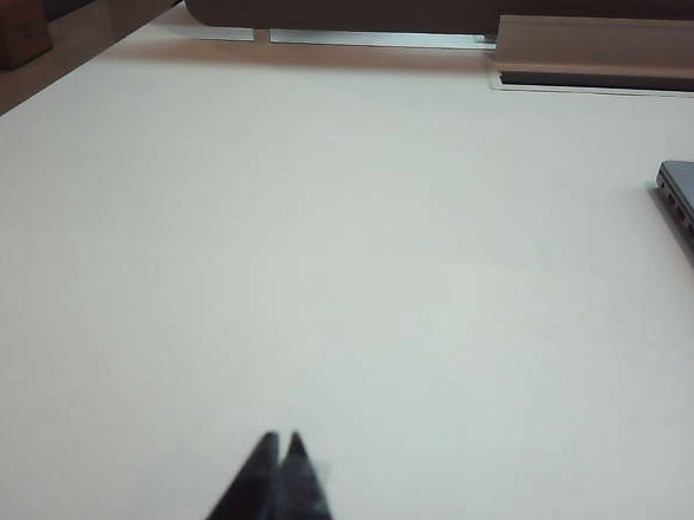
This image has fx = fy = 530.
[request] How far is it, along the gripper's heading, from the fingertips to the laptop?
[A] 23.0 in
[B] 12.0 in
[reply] B
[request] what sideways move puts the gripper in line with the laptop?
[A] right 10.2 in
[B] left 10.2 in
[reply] A
